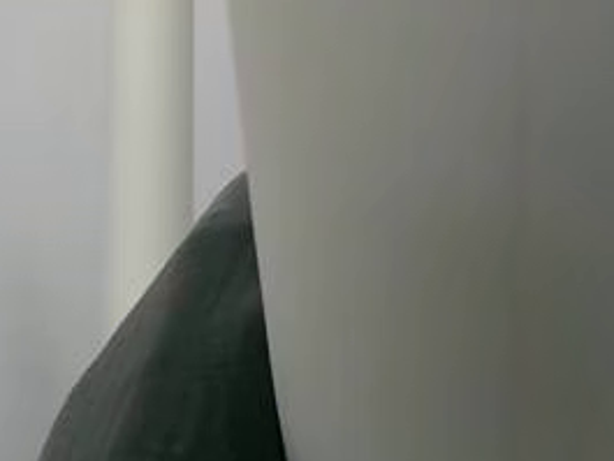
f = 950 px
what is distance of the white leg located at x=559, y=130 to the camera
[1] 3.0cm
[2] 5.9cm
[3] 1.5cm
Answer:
2
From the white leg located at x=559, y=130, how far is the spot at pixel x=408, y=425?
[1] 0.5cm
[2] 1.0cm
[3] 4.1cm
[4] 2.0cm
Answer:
4
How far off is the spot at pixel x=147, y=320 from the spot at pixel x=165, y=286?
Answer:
0.3cm
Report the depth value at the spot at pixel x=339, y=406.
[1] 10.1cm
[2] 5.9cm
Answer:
2
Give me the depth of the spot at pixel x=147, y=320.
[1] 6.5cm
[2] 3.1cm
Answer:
1
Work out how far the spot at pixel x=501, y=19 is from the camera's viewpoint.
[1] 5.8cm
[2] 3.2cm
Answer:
1
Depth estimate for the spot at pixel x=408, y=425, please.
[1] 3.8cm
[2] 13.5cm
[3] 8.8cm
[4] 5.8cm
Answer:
4
